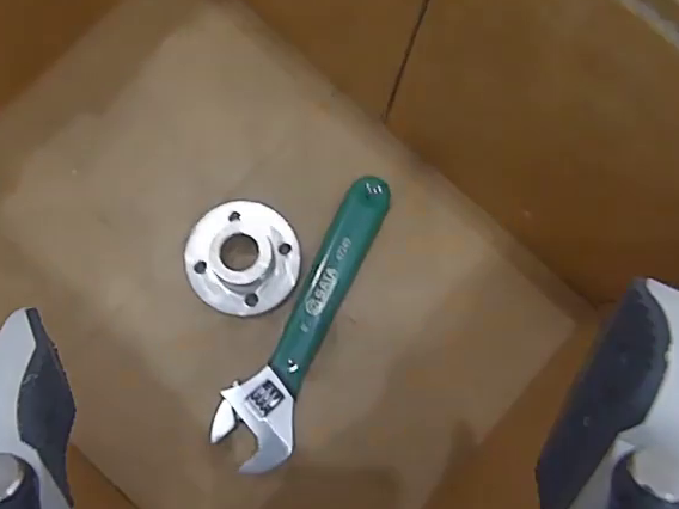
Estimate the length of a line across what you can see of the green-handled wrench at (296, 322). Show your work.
Real size ≈ 13.0 cm
Endpoints: (252, 434), (350, 185)
Size in pixels = √((350 - 252)² + (434 - 185)²) = 268 px
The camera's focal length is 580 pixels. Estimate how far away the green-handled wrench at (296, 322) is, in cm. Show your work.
Distance = focal length × real size / size in pixels = 580 × 13.0 / 268 = 28.1 cm
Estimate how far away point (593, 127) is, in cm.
18.1
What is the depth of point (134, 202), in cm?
29.1
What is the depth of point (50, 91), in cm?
29.6
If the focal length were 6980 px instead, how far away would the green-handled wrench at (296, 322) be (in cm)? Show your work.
Distance = focal length × real size / size in pixels = 6980 × 13.0 / 268 = 338.6 cm
